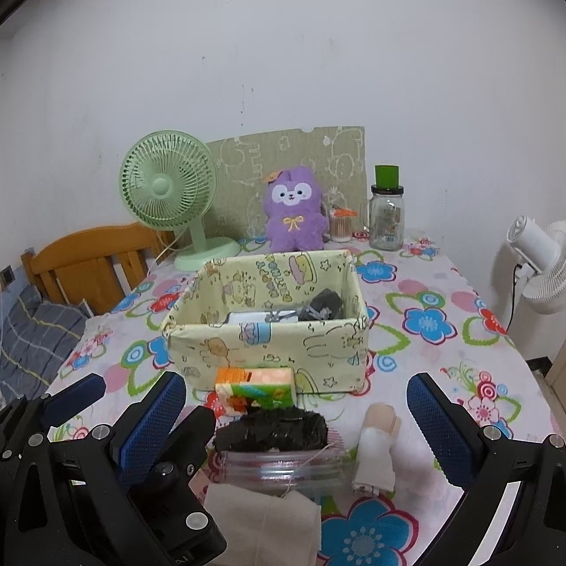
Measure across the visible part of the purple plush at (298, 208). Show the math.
Physical size ≈ 12.7 cm
Edges: (264, 212), (320, 207)
Size in the image = √((320 − 264)² + (212 − 207)²) = 56 px
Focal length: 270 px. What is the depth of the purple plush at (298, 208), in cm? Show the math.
Distance = focal length × physical size / size in the image = 270 × 12.7 / 56 = 61.2 cm
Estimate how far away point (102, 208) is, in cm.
68.8
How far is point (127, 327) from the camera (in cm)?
41.2
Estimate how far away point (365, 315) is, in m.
0.221
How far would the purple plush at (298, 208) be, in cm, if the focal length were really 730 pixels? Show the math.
Distance = focal length × physical size / size in the image = 730 × 12.7 / 56 = 165.6 cm
